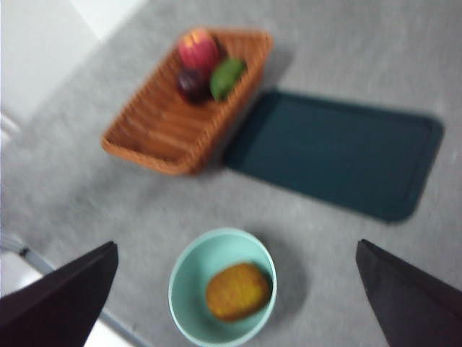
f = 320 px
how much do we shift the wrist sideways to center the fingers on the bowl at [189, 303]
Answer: 5.5 cm to the left
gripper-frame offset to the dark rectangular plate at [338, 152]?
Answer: 13.7 cm to the right; 6.1 cm down; 31.5 cm forward
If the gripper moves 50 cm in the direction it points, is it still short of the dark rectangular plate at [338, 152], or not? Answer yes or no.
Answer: no
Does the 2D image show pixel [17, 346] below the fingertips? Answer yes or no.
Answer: yes
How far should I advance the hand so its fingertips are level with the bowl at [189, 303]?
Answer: around 19.1 cm
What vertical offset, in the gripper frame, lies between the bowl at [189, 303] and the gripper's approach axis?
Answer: 20.3 cm down
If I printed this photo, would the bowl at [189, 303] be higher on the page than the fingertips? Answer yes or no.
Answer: no
